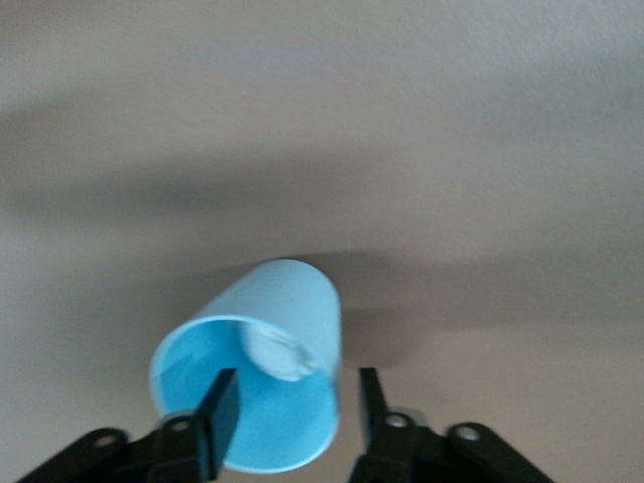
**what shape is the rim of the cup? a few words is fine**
round, like a circle

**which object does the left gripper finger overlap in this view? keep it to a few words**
the open end of a blue cup

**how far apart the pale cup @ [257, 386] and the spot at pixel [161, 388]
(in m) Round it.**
0.05 m

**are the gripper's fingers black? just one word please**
yes

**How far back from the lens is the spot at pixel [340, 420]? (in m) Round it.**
0.24 m

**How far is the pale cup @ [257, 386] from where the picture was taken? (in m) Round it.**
0.19 m

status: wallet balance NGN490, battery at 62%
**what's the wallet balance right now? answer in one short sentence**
the wallet balance is NGN490.

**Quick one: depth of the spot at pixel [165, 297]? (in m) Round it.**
0.23 m

